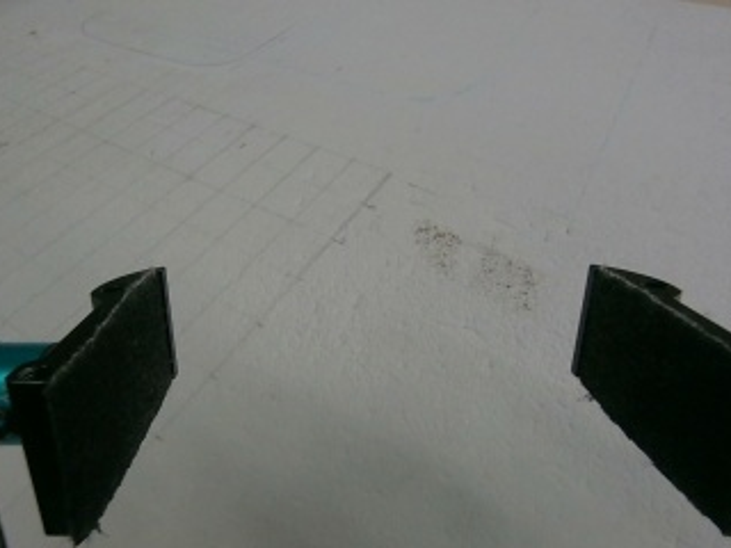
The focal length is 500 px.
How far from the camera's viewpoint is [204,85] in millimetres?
275

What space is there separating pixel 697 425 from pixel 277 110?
0.758 feet

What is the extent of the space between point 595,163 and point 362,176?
0.338 ft

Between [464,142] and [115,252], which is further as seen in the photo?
[464,142]

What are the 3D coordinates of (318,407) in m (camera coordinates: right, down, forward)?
(-0.014, 0.040, 0.148)

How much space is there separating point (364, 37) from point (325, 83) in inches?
2.43

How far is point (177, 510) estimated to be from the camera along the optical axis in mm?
127

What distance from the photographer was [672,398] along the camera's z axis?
79 mm

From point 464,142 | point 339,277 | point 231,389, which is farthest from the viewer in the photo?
point 464,142

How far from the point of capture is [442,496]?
0.13 m

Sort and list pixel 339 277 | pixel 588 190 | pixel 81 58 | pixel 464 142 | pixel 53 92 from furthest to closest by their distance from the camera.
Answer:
pixel 81 58, pixel 53 92, pixel 464 142, pixel 588 190, pixel 339 277

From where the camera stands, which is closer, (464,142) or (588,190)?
(588,190)

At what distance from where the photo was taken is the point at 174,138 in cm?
24.0

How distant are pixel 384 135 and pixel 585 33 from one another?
0.17m

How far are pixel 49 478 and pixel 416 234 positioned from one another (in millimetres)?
156

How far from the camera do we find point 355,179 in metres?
0.22

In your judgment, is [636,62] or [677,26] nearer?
[636,62]

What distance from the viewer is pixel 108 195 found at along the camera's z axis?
0.693 ft

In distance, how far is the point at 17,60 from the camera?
298 millimetres

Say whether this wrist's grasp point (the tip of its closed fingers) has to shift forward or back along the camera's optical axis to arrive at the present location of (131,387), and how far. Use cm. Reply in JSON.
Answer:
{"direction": "back", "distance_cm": 3.4}

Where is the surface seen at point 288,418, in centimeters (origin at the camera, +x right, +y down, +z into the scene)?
(-2.3, 4.3, 14.5)

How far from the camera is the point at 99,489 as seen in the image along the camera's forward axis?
68 mm

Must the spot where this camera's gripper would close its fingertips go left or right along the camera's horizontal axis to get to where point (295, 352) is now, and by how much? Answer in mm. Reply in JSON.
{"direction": "left", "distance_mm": 22}

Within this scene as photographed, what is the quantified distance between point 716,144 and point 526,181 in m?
0.09

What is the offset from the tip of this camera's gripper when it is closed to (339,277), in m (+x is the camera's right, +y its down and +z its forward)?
(-0.009, -0.005, 0.069)

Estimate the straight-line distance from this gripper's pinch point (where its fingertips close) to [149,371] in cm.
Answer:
4.7

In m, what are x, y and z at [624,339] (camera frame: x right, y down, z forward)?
(0.044, 0.011, 0.089)
